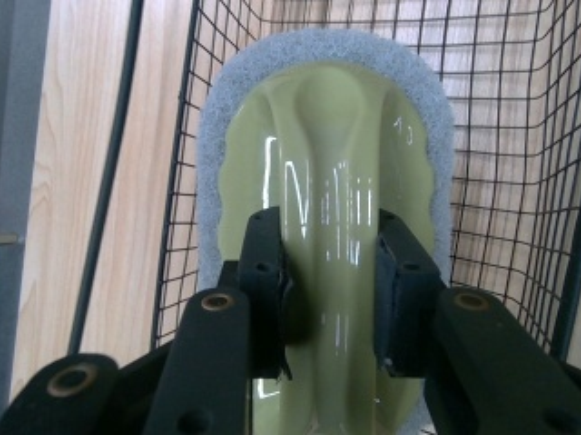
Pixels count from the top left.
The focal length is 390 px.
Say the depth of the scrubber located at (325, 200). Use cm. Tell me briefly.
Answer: Around 8.4 centimeters.
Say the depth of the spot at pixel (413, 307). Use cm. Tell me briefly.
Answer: Around 7.7 centimeters.
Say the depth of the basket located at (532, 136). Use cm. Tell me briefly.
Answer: Around 18.4 centimeters.
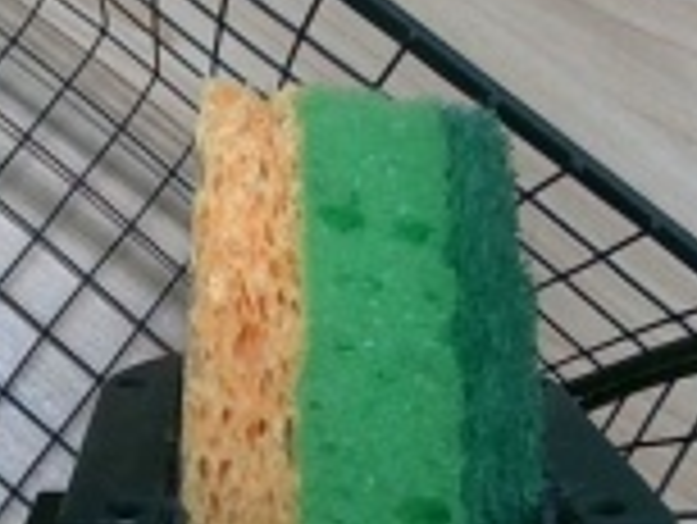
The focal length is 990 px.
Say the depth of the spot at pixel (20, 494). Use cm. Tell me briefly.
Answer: Around 16.4 centimeters.
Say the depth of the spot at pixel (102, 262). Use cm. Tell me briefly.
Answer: Around 18.1 centimeters.
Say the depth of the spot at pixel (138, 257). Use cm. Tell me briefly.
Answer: Around 18.4 centimeters.
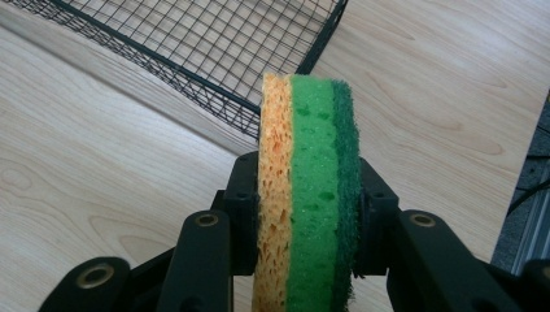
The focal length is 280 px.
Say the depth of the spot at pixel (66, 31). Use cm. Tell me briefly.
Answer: Around 24.3 centimeters.
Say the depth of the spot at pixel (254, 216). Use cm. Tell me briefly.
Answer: Around 7.8 centimeters.
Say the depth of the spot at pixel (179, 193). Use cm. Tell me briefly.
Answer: Around 22.2 centimeters.
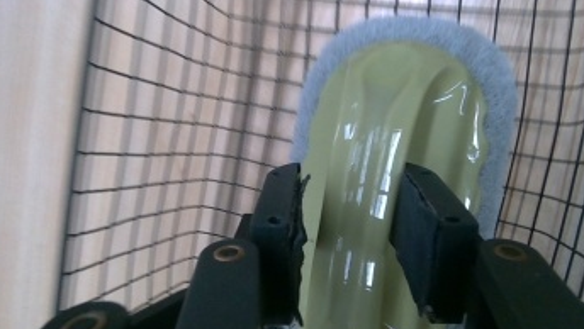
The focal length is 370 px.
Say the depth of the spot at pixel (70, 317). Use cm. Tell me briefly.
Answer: Around 5.9 centimeters.
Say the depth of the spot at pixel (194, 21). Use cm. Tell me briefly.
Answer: Around 18.9 centimeters.
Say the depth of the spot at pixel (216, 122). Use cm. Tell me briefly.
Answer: Around 18.6 centimeters.
